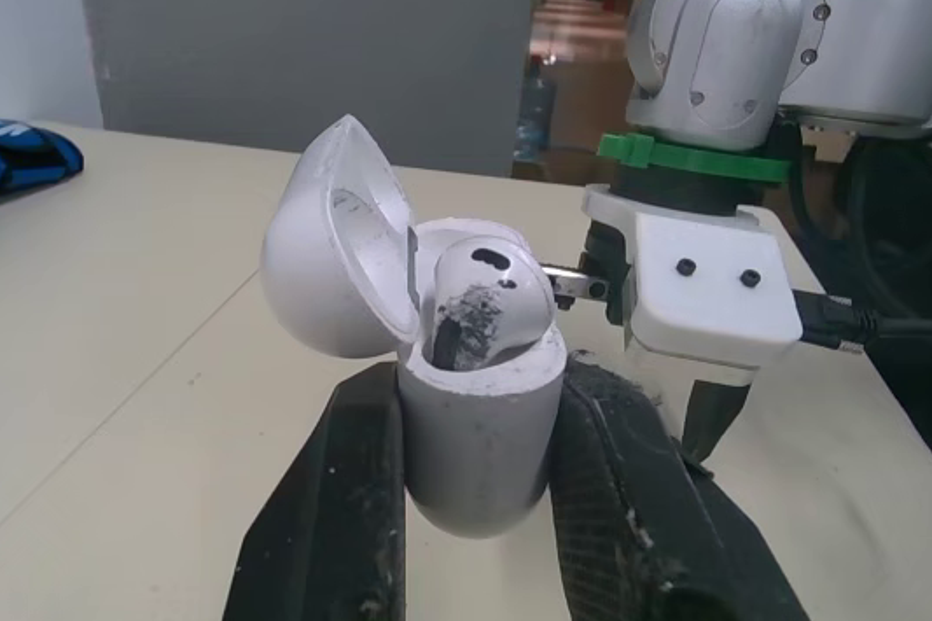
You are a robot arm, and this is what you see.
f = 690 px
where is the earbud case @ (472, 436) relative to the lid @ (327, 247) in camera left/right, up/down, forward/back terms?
right 1.6cm / down 2.1cm / forward 0.2cm

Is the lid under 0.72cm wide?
no

